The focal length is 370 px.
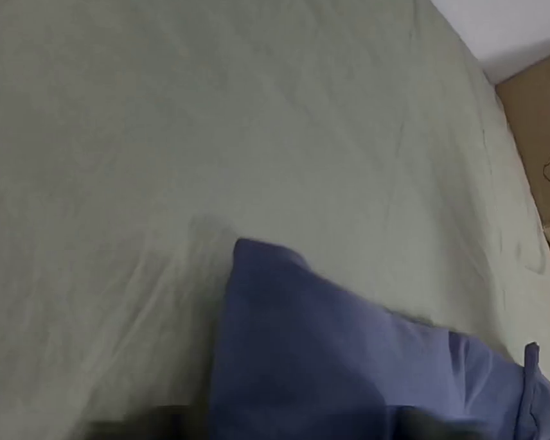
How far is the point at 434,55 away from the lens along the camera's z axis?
54.0 centimetres

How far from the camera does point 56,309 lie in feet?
0.314

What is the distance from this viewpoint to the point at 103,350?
10.0 cm

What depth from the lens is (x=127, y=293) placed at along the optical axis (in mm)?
112

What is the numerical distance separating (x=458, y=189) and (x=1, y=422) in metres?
0.401

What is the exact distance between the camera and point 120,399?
0.317 ft

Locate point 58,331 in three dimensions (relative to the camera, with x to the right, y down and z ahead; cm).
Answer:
(-6.5, 3.2, 9.3)

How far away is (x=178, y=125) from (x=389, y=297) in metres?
0.149

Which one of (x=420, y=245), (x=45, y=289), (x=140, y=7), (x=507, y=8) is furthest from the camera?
(x=507, y=8)

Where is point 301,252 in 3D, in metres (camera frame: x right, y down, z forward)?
(0.013, 0.015, 0.170)

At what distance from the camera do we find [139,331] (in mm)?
110

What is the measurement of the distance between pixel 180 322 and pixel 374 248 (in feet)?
0.430

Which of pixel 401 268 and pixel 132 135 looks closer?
pixel 132 135

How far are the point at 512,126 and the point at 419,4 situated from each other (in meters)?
0.525

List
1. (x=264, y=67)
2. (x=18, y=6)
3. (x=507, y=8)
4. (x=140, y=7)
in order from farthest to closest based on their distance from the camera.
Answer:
(x=507, y=8), (x=264, y=67), (x=140, y=7), (x=18, y=6)

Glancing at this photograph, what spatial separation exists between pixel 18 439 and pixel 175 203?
3.87 inches

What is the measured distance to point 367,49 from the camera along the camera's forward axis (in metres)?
0.333

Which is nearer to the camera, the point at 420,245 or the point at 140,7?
the point at 140,7

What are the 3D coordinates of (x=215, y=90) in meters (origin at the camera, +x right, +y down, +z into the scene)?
(-0.030, -0.065, 0.175)

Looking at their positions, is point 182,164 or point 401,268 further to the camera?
point 401,268

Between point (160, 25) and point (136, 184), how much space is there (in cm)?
9.6

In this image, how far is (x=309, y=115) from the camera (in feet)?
0.717

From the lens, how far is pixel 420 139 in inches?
12.97
